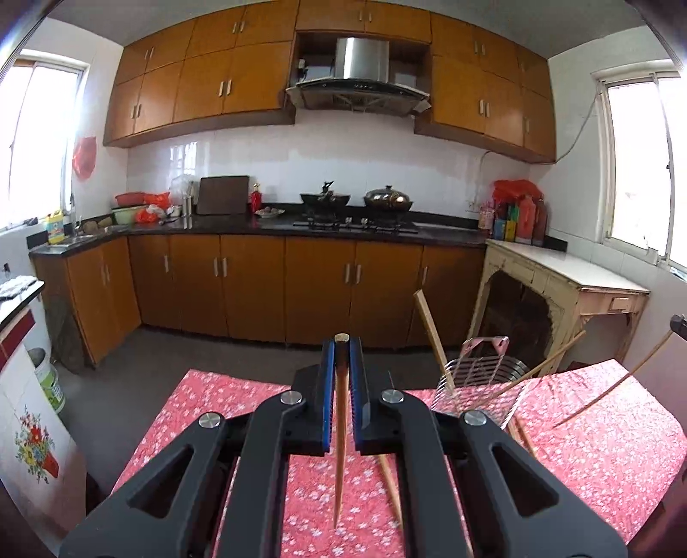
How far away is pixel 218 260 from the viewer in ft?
4.549

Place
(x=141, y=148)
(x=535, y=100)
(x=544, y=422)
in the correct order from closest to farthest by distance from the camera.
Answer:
(x=544, y=422) < (x=535, y=100) < (x=141, y=148)

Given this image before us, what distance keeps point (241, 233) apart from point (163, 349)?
2.984 feet

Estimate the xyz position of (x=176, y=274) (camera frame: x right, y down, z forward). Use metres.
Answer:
(-1.027, -0.026, 1.409)

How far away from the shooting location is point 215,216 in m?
1.702

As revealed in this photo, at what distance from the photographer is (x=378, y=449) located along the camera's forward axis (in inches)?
2.46

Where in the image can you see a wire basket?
(480, 381)

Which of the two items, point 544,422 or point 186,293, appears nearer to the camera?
point 544,422

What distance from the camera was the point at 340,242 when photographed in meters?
1.380

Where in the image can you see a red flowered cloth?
(601, 450)

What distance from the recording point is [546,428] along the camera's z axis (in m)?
0.327

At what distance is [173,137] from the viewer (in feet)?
5.362

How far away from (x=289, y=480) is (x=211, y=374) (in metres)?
0.266

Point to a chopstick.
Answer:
[341, 429]

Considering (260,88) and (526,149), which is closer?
(260,88)

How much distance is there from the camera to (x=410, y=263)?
1.427 m

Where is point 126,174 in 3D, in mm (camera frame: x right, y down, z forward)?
(-1990, -968, 1686)

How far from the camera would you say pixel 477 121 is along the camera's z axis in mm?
1329

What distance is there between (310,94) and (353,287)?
1.201 m

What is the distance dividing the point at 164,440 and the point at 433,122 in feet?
6.021
